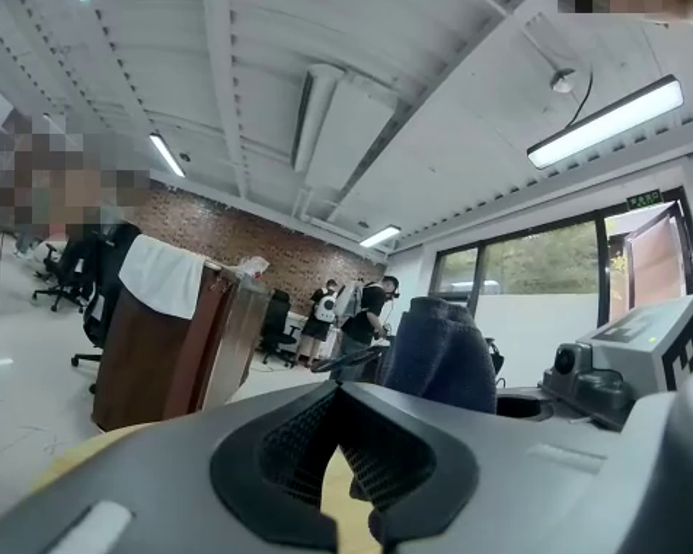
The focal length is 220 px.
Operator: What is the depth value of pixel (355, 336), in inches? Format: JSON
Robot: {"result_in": 84.6}
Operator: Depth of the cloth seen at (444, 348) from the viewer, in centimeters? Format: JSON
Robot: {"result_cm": 10.6}
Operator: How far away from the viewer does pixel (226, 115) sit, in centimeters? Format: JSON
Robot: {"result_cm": 198.3}
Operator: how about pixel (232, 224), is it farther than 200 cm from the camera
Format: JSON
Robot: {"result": true}
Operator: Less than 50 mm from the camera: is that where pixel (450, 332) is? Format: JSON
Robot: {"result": false}
